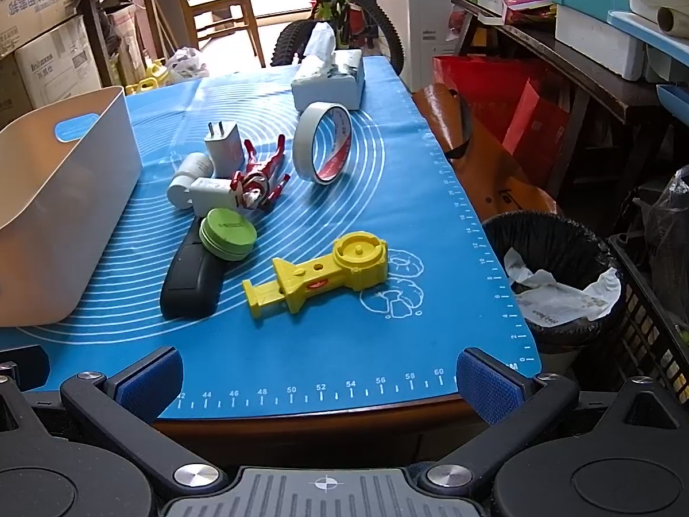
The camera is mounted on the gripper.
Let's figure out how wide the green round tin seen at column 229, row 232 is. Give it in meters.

Somewhere near 0.050 m.

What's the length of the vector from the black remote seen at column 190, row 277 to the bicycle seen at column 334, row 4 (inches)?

Looks like 42.4 in.

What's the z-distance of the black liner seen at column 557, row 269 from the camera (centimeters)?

66.5 cm or so.

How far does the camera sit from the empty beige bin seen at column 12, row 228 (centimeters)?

That's 25.9 cm.

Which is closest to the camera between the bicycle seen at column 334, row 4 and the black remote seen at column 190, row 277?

The black remote is closer to the camera.

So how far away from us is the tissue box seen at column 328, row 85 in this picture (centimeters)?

Looks like 55.2 cm.

